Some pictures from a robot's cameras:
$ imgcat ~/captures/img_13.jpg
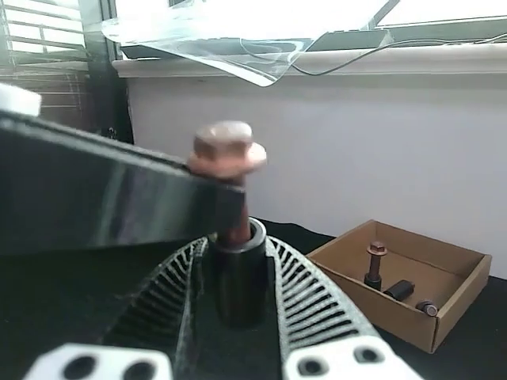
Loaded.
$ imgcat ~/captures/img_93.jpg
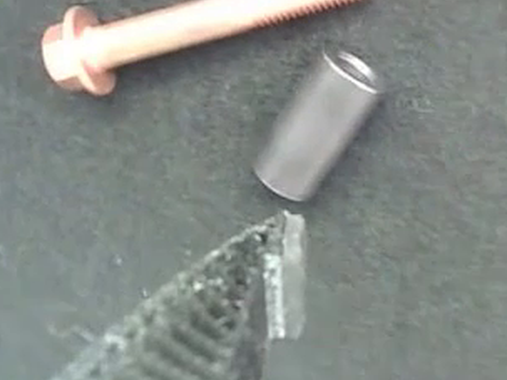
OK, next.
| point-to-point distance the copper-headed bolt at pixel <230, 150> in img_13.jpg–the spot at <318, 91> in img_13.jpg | 52.6 cm |
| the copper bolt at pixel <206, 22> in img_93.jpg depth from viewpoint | 16.8 cm |
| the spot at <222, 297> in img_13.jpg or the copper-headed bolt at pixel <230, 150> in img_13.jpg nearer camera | The copper-headed bolt at pixel <230, 150> in img_13.jpg |
